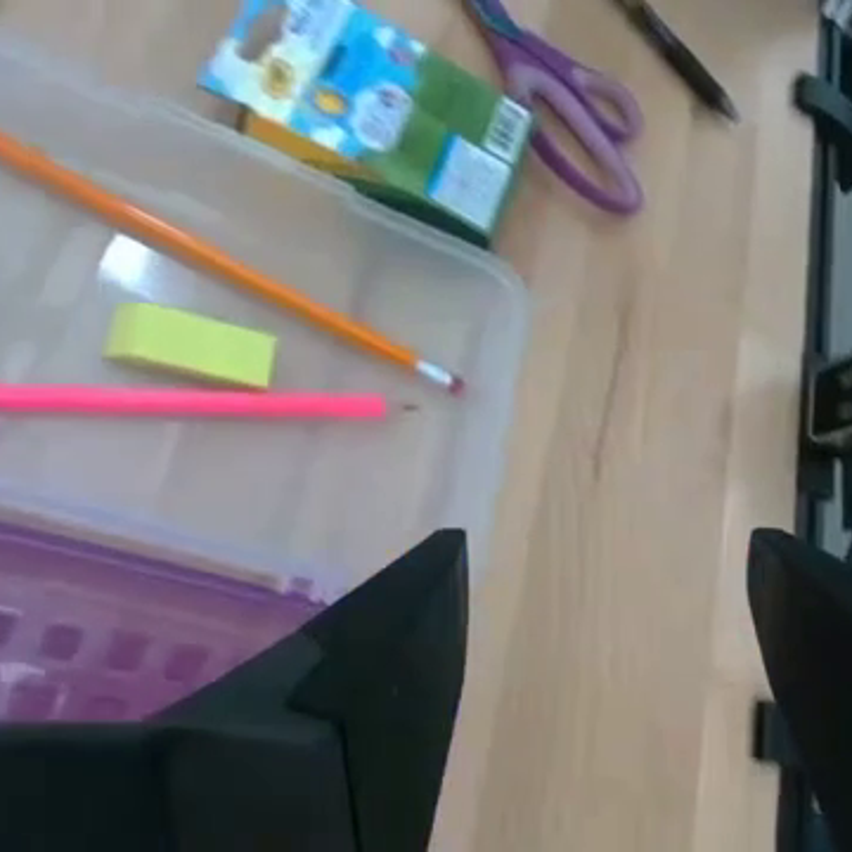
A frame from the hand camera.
Can I get the width of the yellow eraser? 2.1 centimeters.
